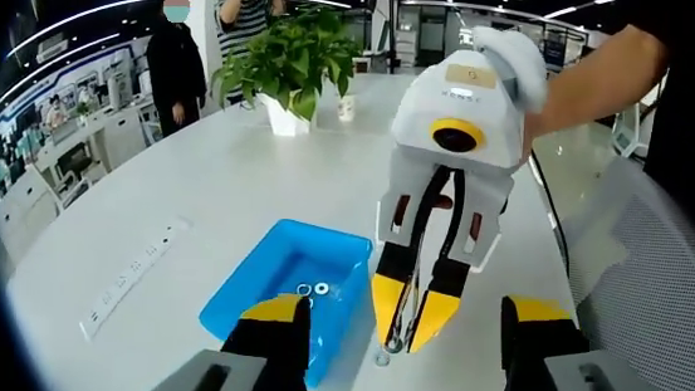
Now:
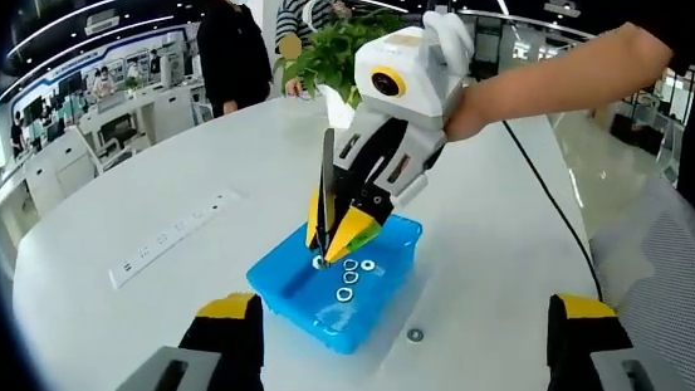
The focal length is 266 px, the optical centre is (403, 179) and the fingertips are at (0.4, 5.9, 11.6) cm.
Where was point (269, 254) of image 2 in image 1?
[221, 289]
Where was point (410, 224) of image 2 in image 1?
[359, 241]
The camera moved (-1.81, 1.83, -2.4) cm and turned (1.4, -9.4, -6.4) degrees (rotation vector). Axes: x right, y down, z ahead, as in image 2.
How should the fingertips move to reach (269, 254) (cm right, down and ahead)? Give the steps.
Same point in image 1: (221, 289)
Lens distortion: too large to triangulate
Estimated depth: about 23.8 cm
Right of the camera: about -13.6 cm
Down from the camera: about 7.6 cm
From the fingertips = (right, down, depth) - fingertips = (-13.6, 7.6, 23.8) - (0.4, 5.9, 11.6) = (-14.0, 1.7, 12.2) cm
If I closed now, would that point be between the fingertips? no
